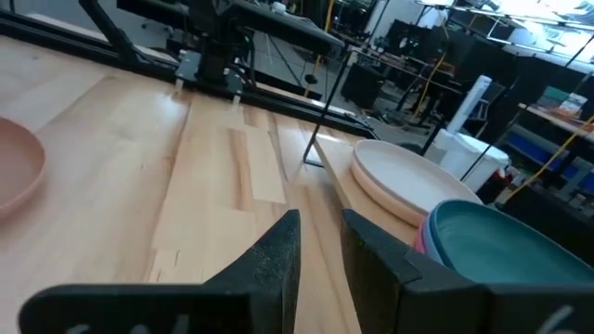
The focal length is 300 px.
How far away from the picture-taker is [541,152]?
319.4 cm

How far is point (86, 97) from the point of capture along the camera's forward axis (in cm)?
39.9

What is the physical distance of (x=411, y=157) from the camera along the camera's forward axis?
1.499 feet

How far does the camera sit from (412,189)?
1.231ft

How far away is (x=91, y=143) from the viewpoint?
32.4 cm

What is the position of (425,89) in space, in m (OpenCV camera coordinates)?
(1.594, -0.979, 3.736)

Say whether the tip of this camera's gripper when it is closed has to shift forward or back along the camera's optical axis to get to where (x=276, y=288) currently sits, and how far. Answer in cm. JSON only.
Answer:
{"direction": "back", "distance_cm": 4.7}

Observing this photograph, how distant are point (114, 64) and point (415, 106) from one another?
152.90 inches

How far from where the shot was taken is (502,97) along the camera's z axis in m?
3.81

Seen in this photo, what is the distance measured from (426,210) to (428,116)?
3.93 meters

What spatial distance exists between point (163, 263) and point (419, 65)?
163.93 inches

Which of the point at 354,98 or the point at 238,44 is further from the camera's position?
the point at 354,98

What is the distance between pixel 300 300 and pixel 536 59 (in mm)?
4610

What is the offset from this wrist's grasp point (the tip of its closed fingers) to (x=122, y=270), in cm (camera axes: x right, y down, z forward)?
(-13.7, 5.5, 10.8)

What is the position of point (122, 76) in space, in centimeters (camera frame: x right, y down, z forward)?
(-29.0, -15.3, 49.8)

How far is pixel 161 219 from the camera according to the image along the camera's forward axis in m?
0.27

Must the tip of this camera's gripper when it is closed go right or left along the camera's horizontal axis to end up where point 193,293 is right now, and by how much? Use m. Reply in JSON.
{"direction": "left", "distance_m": 0.023}

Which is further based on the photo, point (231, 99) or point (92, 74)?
point (231, 99)

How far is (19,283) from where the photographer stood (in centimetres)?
18.6

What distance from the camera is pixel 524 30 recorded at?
376.9 cm

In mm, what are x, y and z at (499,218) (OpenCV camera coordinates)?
(195, 48, 288)

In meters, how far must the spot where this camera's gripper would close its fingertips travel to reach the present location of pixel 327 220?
0.26

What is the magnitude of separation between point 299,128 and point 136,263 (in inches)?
16.14

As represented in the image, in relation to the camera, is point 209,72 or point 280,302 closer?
point 280,302

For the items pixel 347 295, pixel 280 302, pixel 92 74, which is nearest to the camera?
pixel 280 302

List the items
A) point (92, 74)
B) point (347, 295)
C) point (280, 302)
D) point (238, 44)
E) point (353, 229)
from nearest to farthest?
point (280, 302) → point (353, 229) → point (347, 295) → point (92, 74) → point (238, 44)

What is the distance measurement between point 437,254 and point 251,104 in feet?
1.55
